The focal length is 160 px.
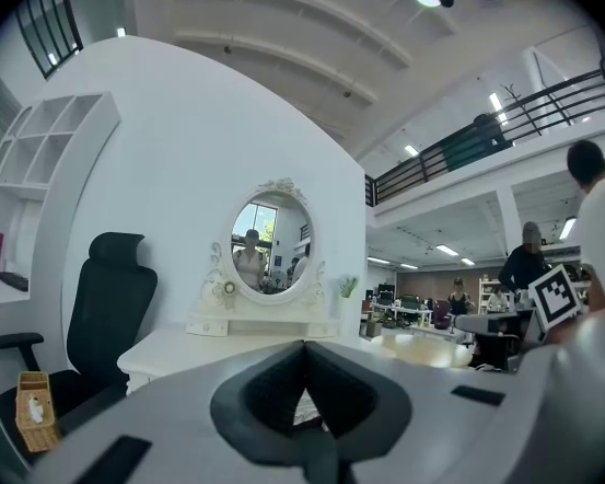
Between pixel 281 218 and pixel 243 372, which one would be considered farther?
pixel 281 218

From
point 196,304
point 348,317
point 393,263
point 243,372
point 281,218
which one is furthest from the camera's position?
point 393,263

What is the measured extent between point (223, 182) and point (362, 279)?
3.640 feet

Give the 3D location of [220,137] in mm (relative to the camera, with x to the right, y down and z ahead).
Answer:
(-510, -668, 901)

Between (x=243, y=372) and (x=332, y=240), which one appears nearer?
(x=243, y=372)

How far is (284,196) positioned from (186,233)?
58.4 cm

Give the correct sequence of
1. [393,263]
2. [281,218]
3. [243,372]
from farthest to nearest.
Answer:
[393,263]
[281,218]
[243,372]

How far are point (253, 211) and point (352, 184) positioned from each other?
83.7 centimetres

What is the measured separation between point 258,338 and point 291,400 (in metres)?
0.676

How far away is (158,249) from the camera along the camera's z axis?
66.5 cm

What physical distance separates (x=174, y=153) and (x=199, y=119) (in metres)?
0.314

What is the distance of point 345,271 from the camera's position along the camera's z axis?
1.086m

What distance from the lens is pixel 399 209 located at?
119.25 inches

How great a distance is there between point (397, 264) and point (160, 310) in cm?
578.4

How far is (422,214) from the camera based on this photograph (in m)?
2.630

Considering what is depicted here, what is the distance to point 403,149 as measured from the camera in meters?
4.630

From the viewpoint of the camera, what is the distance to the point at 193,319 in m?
0.557

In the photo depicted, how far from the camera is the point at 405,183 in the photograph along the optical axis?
319.2cm

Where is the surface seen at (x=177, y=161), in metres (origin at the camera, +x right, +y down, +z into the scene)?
(-0.702, -0.472, 0.771)

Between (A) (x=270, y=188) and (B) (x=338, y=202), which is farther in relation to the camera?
(B) (x=338, y=202)

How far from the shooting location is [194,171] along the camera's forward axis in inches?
31.54

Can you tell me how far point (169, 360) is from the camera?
31.6cm

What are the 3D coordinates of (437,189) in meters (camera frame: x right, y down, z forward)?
(2.281, -0.933, 2.332)
